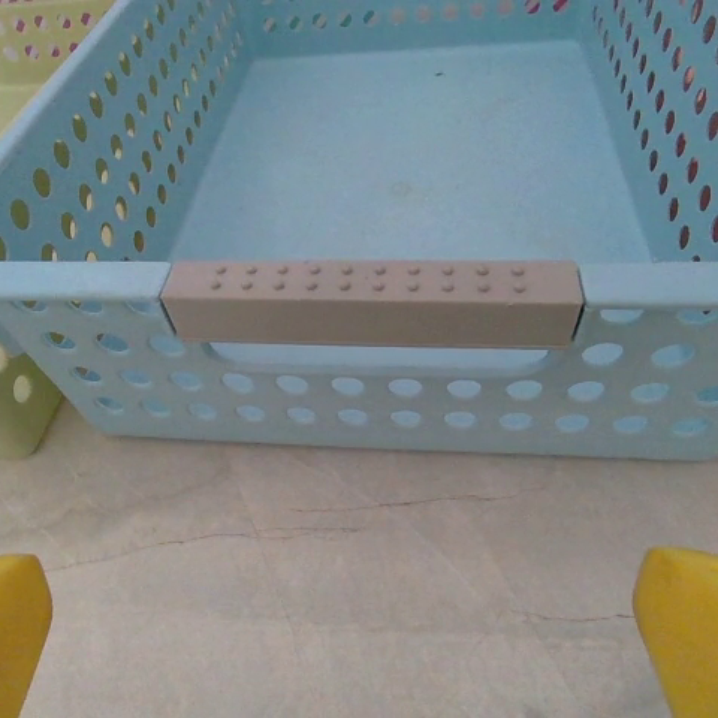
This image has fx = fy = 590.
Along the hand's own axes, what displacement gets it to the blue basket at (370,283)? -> right: 6 millimetres, then up: 34 millimetres, then forward: 45 millimetres
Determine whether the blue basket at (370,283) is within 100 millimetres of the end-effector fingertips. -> yep
